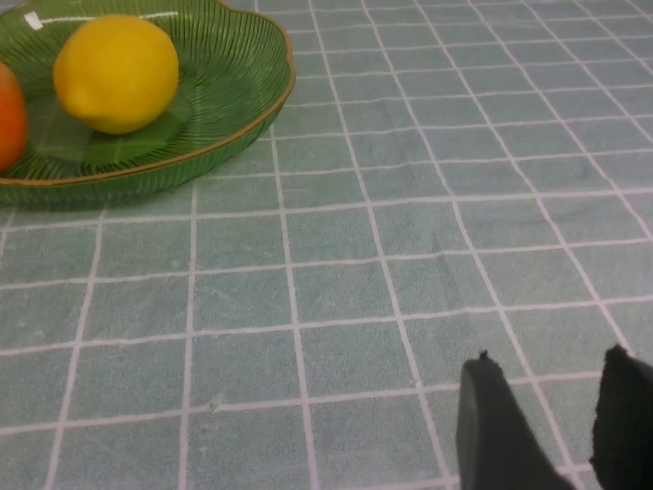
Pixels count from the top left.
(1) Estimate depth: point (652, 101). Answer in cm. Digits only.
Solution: 43.7
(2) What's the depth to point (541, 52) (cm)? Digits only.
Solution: 49.4
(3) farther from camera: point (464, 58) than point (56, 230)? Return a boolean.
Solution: true
